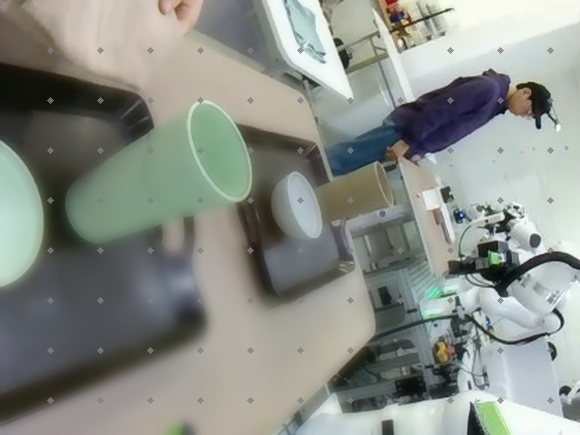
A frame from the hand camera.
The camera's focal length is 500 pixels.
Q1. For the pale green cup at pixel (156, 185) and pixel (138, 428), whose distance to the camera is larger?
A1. pixel (138, 428)

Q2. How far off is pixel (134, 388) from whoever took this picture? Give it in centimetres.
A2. 51.7

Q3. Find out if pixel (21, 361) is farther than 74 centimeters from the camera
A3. No.

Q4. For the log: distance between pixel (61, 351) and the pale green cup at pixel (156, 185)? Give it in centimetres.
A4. 17.9

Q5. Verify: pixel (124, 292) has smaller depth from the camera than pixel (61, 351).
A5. No.

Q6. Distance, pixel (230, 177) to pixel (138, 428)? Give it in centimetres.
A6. 29.2

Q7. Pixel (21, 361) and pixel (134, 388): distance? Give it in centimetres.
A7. 16.9

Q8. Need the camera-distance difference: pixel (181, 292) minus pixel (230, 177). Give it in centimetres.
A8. 17.6

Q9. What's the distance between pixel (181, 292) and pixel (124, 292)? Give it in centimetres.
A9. 10.3

